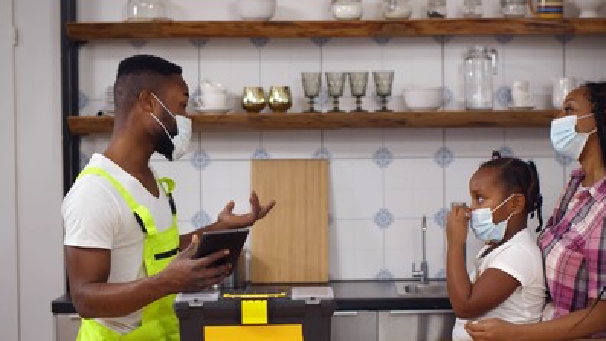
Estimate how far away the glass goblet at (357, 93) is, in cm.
453.1
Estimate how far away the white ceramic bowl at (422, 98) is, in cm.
455.9
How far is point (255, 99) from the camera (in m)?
4.555
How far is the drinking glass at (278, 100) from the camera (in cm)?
455.9
